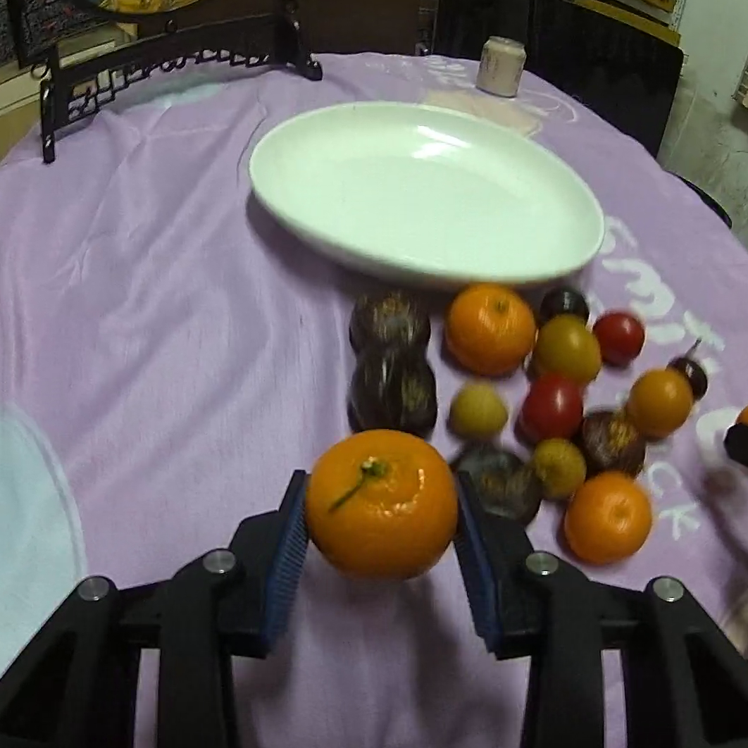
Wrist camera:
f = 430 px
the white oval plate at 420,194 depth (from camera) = 0.301m
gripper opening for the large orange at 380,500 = 0.037m
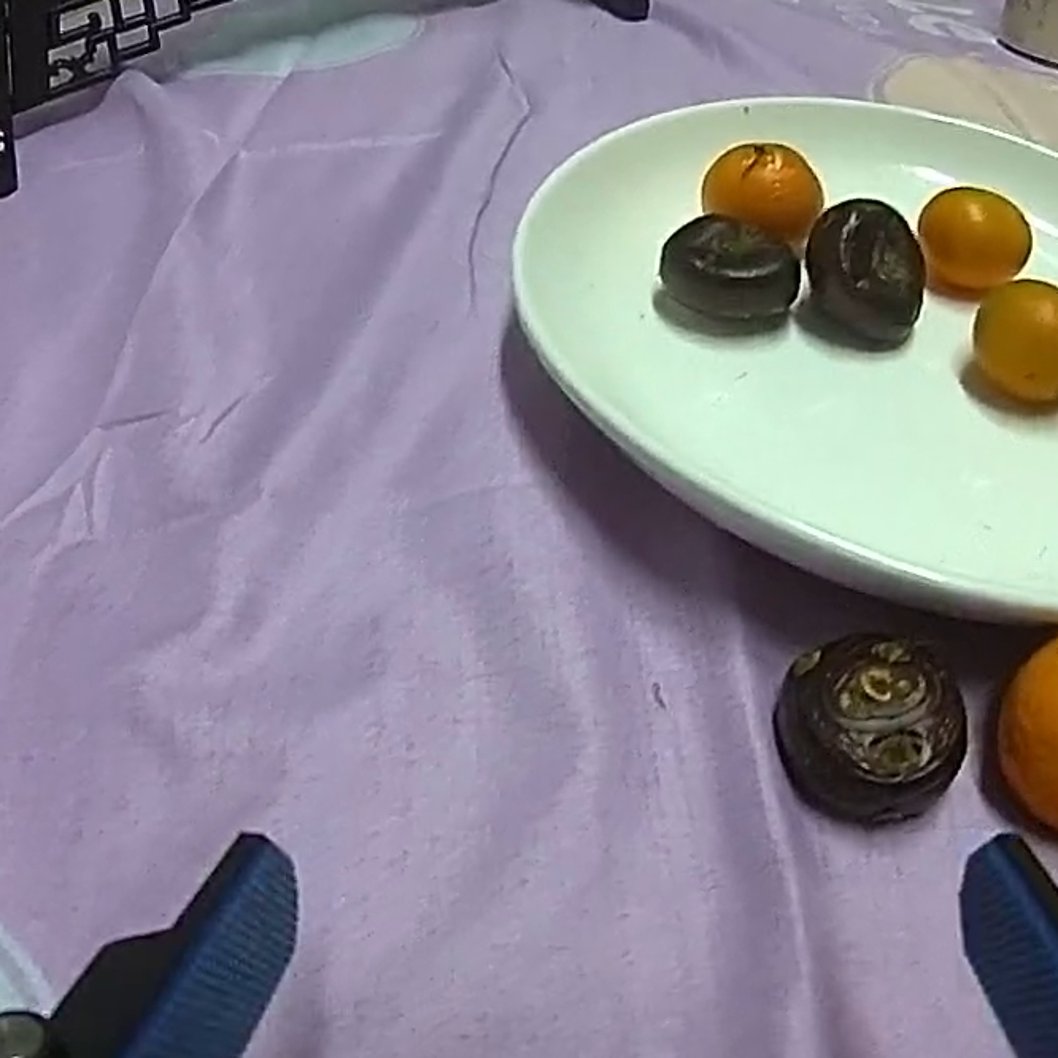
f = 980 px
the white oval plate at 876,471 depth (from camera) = 0.249m
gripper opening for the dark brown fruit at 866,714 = 0.039m
